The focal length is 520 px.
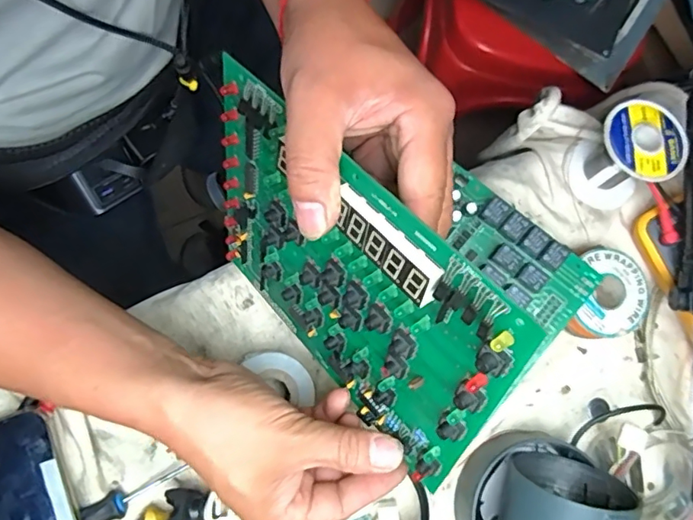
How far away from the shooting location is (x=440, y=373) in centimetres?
24.1

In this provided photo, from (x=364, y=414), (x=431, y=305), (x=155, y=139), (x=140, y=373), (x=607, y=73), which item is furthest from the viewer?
(x=607, y=73)

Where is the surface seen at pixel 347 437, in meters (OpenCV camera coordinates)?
(0.001, 0.099, 0.293)

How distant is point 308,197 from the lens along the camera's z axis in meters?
0.23

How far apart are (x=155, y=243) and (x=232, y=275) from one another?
21.1 centimetres

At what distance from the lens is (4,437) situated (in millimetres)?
333

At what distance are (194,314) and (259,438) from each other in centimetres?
14.6

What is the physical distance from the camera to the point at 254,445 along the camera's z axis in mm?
278

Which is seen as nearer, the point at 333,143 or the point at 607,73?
the point at 333,143

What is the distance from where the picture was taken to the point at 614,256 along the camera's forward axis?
0.40 meters

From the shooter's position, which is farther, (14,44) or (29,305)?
(14,44)

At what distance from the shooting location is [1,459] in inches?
12.98

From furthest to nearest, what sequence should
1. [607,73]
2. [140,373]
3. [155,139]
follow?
[607,73], [155,139], [140,373]

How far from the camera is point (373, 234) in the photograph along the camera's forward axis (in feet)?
0.75

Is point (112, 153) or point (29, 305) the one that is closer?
point (29, 305)

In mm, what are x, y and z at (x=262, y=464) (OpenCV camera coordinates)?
(-45, 109, 279)

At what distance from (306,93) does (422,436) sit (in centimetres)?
18.4

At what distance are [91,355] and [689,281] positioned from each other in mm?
398

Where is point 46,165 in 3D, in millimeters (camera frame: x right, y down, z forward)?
(-231, -73, 407)

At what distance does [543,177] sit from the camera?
1.457 ft

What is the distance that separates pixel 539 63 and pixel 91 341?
26.07 inches

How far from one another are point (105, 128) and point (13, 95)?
67 millimetres

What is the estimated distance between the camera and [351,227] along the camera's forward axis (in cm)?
23.8
